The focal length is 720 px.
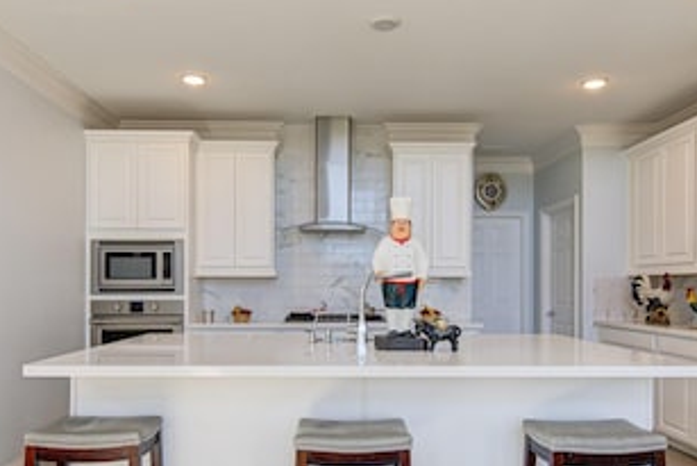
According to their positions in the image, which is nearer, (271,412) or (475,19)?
(271,412)

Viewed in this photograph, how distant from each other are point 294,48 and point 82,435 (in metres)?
2.56

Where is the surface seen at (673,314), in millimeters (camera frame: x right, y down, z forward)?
(2538, 650, 5647)

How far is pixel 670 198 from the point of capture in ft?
17.2

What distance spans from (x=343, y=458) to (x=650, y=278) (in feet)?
14.2

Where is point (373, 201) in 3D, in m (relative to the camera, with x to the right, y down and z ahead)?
(0.21, -0.26, 6.14)

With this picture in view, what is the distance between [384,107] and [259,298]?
6.18ft

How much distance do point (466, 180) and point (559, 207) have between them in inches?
49.4

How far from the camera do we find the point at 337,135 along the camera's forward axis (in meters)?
5.81

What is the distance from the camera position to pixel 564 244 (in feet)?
22.0

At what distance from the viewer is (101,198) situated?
5398 mm

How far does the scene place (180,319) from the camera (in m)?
5.29

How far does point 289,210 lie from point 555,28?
288cm

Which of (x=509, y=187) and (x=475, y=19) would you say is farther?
(x=509, y=187)

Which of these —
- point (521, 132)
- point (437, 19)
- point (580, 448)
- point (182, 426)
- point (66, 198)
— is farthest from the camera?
point (521, 132)

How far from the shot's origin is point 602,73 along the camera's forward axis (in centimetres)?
467

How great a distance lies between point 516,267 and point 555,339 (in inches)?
151

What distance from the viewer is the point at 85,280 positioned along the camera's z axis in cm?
531

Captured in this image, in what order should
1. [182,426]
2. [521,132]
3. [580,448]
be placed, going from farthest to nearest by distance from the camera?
[521,132], [182,426], [580,448]

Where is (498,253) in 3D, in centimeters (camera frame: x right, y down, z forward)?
(147, 22, 713)

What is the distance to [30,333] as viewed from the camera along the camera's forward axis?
4427 millimetres

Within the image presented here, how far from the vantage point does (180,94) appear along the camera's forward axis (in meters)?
5.18

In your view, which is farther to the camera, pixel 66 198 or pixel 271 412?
pixel 66 198
